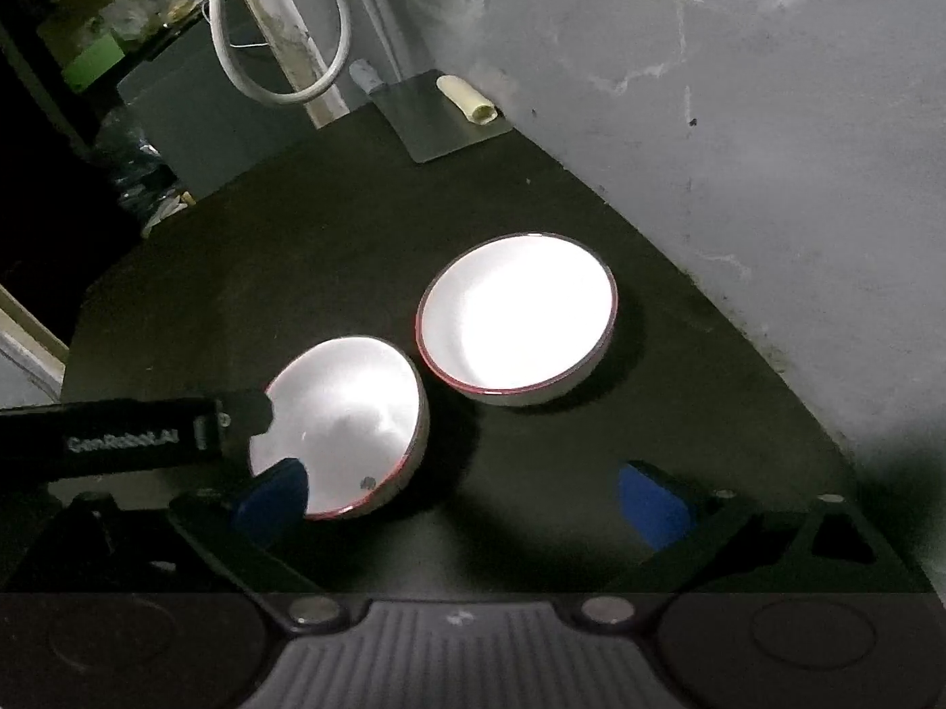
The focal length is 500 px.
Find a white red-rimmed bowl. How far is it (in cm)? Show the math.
Position in the image: (513, 323)
Endpoints: (415, 319), (615, 319)
Span in the image = 615 − 415 = 200 px
True span ≈ 8.3 cm
Depth = focal length × true span ÷ span in the image = 500 × 8.3 ÷ 200 = 20.8 cm
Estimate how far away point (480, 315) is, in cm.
22.2
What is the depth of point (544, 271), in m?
0.22
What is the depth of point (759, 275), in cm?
17.2
